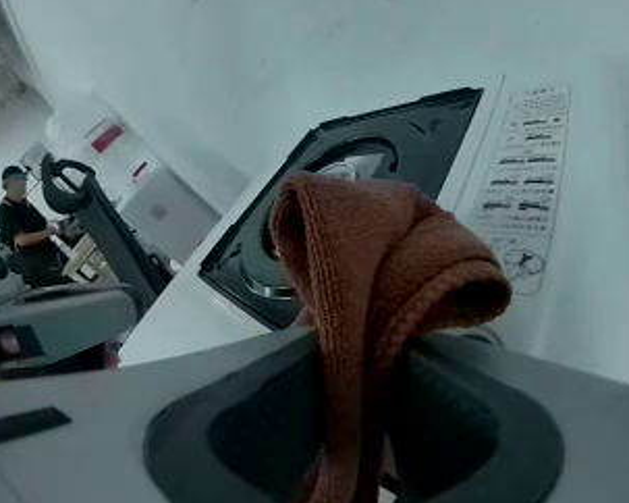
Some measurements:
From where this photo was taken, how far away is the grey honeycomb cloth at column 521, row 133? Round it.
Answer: not in view
Estimate the distance from the camera to the spot at pixel column 443, row 75. Roughly is fine.
Answer: 240 mm
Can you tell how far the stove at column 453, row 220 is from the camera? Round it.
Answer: not in the image
